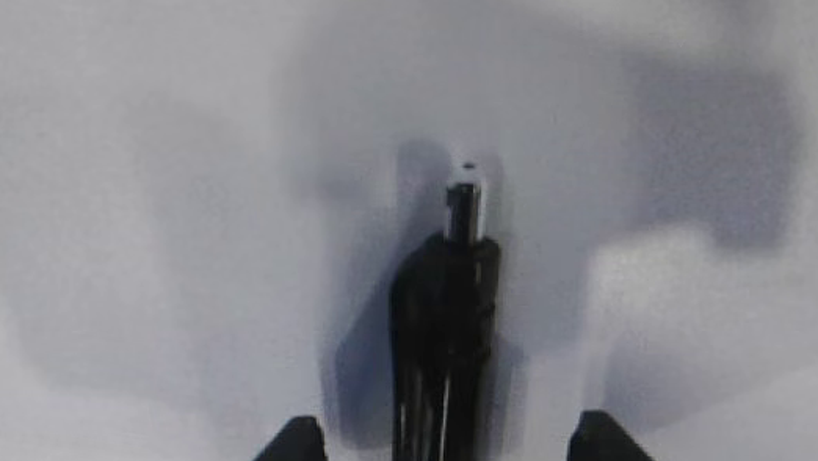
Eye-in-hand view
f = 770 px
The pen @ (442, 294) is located 2.6 cm from the end effector's fingertips.
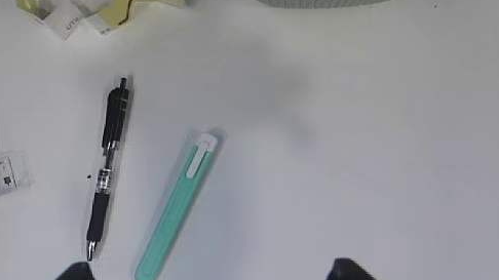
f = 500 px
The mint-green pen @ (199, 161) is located 26.3 cm from the end effector's fingertips.
